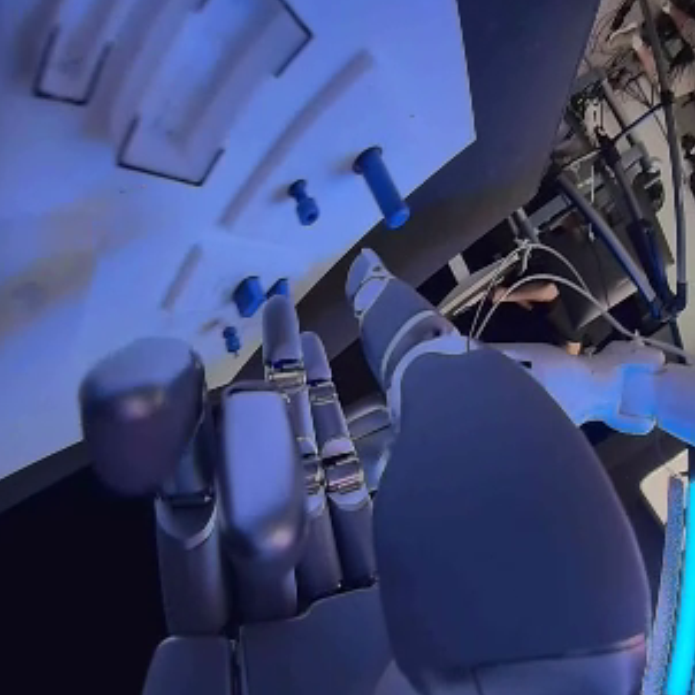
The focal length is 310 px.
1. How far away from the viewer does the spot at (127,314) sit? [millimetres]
178 millimetres
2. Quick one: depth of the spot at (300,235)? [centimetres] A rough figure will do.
24 centimetres
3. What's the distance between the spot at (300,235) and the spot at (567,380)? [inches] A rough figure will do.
13 inches
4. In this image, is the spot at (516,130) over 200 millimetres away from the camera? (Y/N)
Y
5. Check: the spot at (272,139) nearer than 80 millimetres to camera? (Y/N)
N
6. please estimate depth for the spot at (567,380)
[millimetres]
310 millimetres
